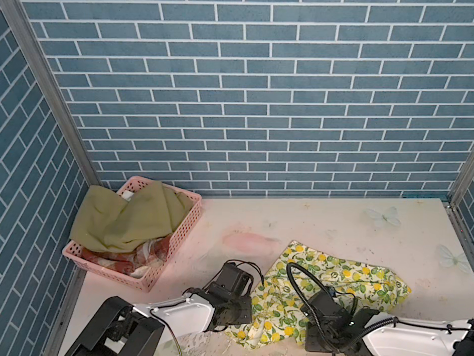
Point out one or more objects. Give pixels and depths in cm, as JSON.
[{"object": "red patterned skirt", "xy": [150, 253], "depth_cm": 93.0}, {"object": "olive green skirt", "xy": [103, 221], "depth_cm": 108.2}]
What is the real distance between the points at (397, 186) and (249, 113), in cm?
57.1
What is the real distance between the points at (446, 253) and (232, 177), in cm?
70.4
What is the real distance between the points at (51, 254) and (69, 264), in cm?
7.7
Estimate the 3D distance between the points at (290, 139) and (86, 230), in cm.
63.5
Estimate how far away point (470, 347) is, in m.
0.473
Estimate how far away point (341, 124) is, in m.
1.063
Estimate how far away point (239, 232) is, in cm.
115.0
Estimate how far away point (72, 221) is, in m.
1.047
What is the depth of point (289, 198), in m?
1.264
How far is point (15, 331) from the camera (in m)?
0.840
